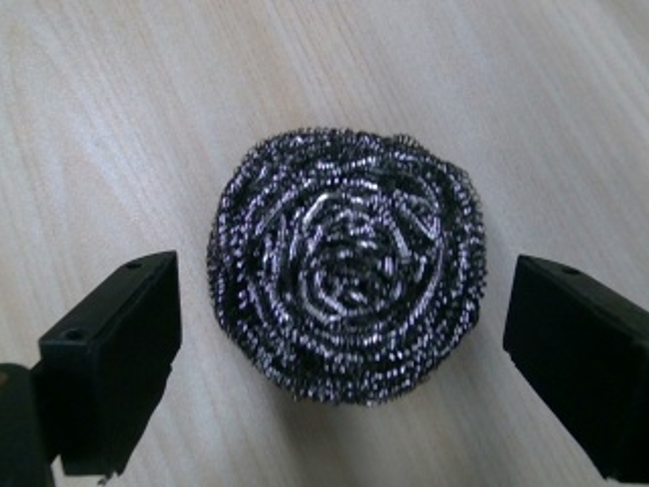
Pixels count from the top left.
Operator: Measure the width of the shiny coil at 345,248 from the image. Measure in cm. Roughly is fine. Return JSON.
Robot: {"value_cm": 6}
